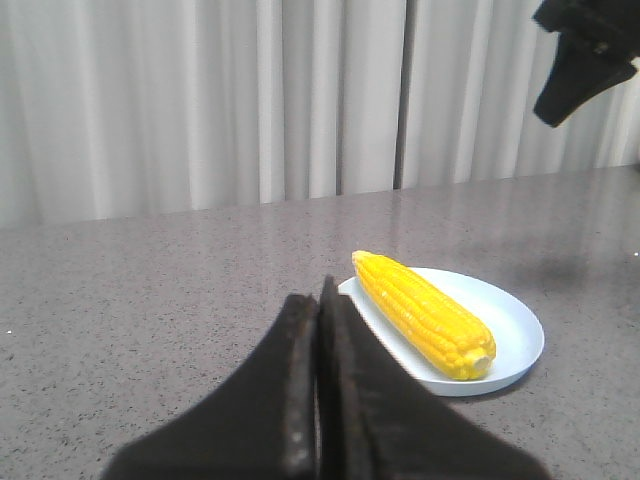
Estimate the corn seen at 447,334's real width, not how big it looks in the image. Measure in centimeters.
Around 5.0 centimeters.
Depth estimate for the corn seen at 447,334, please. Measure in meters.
Around 0.370 meters.
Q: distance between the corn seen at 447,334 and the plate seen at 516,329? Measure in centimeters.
Around 9.7 centimeters.
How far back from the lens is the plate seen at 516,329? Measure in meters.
Around 0.430 meters.
